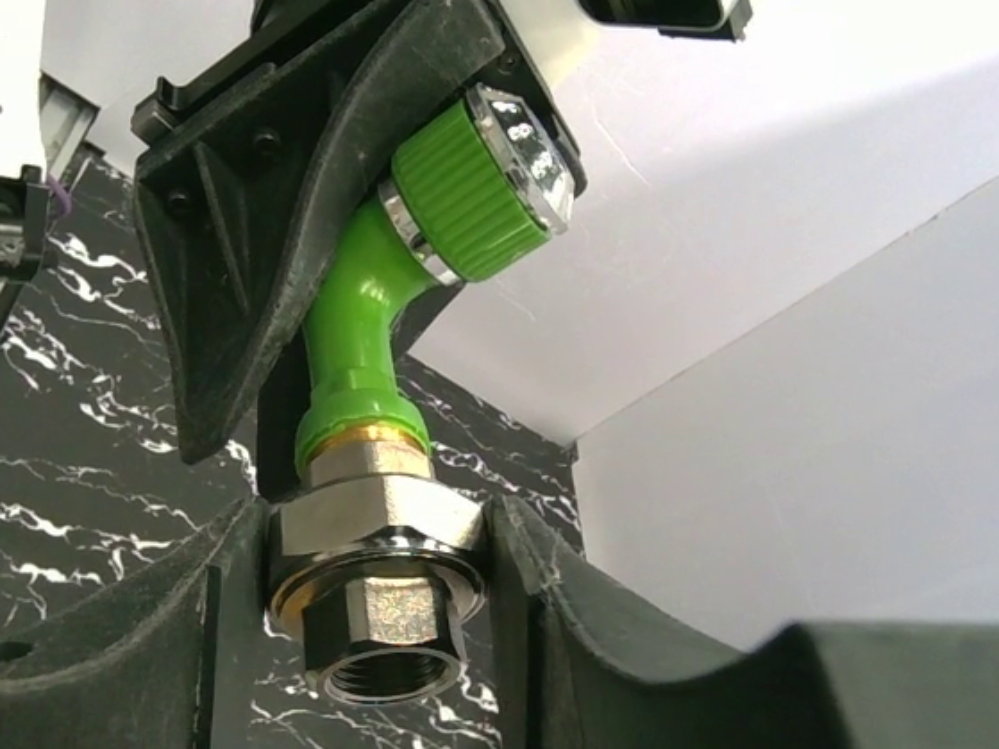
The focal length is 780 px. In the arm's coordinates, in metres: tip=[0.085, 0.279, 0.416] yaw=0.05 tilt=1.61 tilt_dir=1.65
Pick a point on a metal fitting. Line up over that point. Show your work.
Metal fitting: pixel (377, 590)
Where the gripper would land: (378, 512)
Error right in the image ≈ -0.006 m
Error up in the image ≈ -0.023 m
Image right, in the arm's axes = (cos(yaw), sin(yaw)) = (cos(0.05), sin(0.05)) = (0.999, 0.050)
Image up, in the arm's axes = (-sin(yaw), cos(yaw)) = (-0.050, 0.999)
Move = error right × image right + error up × image up = -0.006 × (0.999, 0.050) + (-0.023) × (-0.050, 0.999) = (-0.005, -0.023) m
New position = tip + move = (0.085, 0.279) + (-0.005, -0.023) = (0.080, 0.256) m
Length of the move = √((-0.005)² + (-0.023)²) = 0.024 m
Already lined up (within 0.02 m)? 0.024 ≥ 0.02, so no
